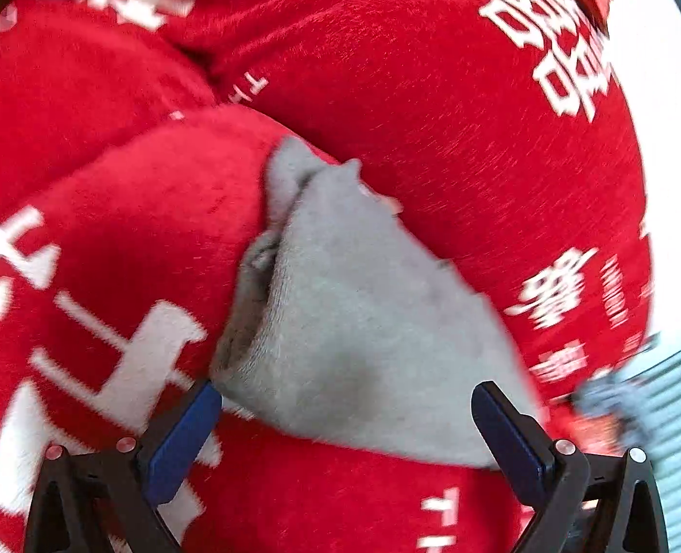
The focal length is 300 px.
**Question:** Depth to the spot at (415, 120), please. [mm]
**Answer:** Roughly 310mm.

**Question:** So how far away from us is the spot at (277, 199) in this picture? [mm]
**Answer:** Roughly 191mm.

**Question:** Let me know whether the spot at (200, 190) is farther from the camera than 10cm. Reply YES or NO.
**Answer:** YES.

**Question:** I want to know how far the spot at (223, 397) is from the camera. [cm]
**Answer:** Roughly 10.6cm.

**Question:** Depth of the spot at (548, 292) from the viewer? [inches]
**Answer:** Roughly 18.3in.

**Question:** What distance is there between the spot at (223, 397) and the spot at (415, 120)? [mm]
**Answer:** Roughly 336mm.

